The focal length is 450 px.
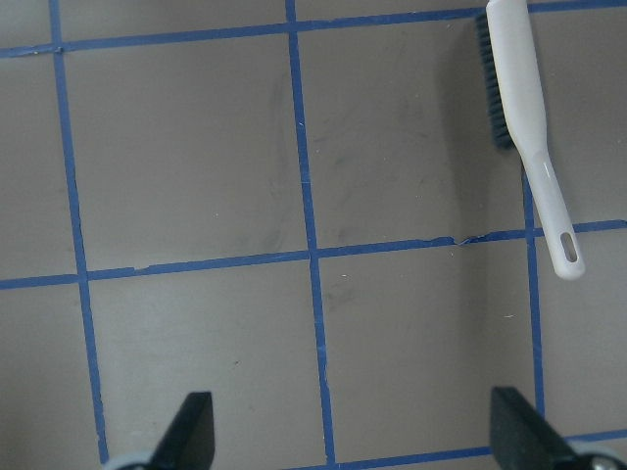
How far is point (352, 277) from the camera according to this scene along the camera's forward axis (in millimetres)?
493

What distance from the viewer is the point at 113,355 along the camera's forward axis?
488mm

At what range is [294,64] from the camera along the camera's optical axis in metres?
0.478

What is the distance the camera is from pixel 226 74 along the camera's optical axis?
476 mm

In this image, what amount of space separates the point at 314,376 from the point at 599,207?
0.365m

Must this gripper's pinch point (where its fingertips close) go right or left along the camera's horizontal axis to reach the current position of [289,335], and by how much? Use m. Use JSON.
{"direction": "left", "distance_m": 0.043}

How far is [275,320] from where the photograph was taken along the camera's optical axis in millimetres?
492

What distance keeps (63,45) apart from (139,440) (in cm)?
42.8

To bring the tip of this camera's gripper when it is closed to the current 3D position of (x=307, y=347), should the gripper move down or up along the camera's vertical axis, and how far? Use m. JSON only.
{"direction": "down", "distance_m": 0.066}

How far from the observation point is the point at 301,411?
19.63 inches

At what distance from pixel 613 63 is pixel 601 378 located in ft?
1.148

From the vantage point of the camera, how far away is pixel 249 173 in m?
0.482

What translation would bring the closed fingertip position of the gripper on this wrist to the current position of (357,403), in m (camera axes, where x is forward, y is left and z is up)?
(0.341, -0.031, -0.130)

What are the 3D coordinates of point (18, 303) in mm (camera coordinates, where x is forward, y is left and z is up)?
(480, 321, -76)

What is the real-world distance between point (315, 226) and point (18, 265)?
1.046ft

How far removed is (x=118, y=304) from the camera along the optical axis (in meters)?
0.485

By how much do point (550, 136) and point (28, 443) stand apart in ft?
2.161

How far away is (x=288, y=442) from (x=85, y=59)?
463mm

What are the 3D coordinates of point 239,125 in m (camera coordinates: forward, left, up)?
(0.479, 0.085, 0.112)

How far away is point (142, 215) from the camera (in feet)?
1.577

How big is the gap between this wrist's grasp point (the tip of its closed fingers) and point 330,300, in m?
0.334

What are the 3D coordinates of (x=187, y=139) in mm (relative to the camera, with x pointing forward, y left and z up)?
(478, 139, 98)
